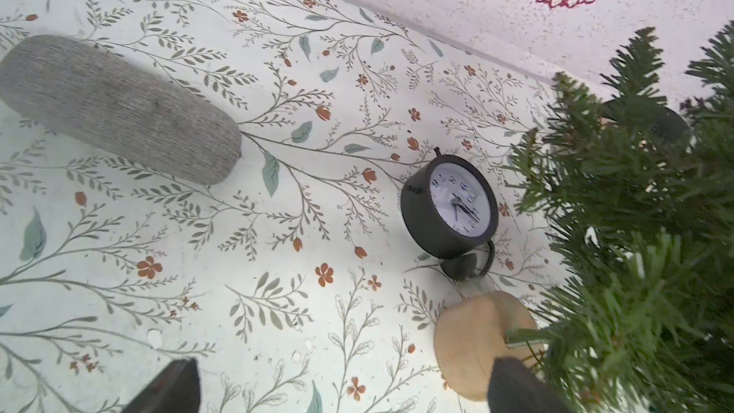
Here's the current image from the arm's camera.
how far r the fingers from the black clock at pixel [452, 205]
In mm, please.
About 265 mm
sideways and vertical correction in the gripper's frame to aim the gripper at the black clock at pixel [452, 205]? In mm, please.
87 mm right / 104 mm down
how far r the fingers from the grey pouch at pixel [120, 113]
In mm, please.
About 243 mm
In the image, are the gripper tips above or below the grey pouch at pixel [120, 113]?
Below
